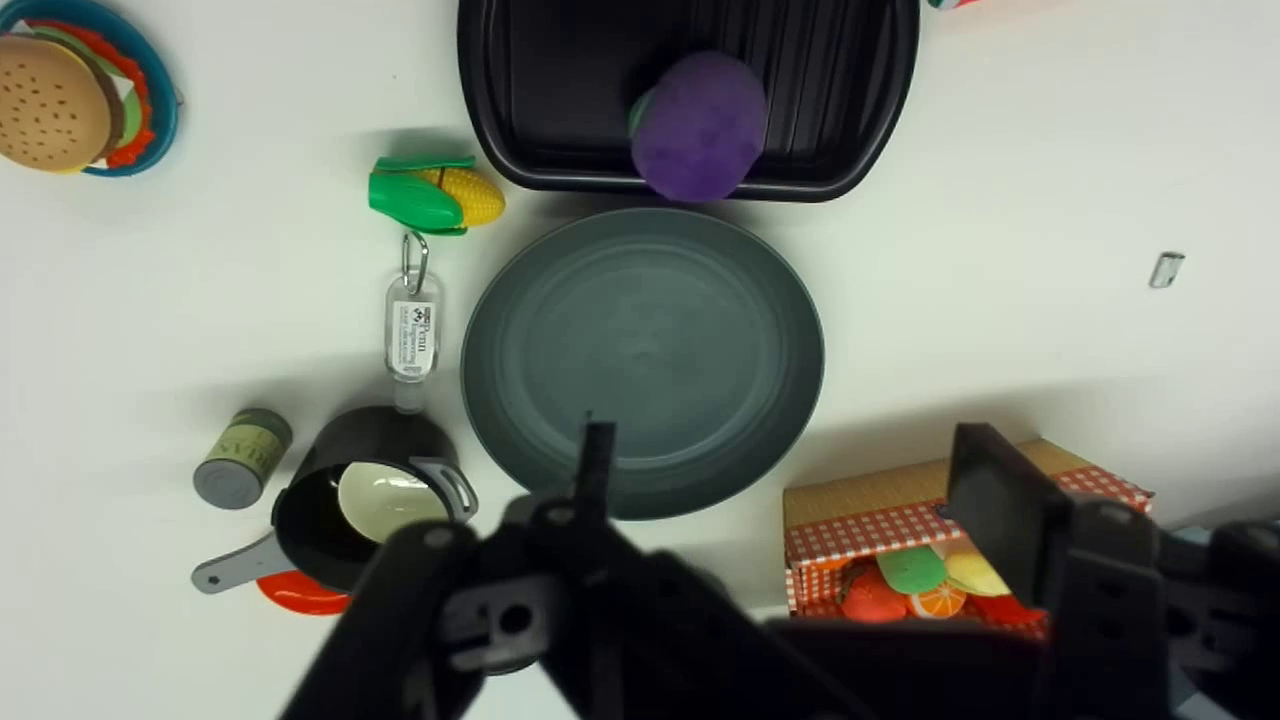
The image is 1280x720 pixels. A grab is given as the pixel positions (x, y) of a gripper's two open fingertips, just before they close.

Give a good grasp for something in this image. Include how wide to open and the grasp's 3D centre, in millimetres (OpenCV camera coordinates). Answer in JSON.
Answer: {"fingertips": [[435, 138], [448, 240]], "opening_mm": 65, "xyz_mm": [-125, -106, 456]}

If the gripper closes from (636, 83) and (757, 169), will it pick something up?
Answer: Yes

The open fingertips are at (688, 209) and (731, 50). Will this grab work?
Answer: Yes

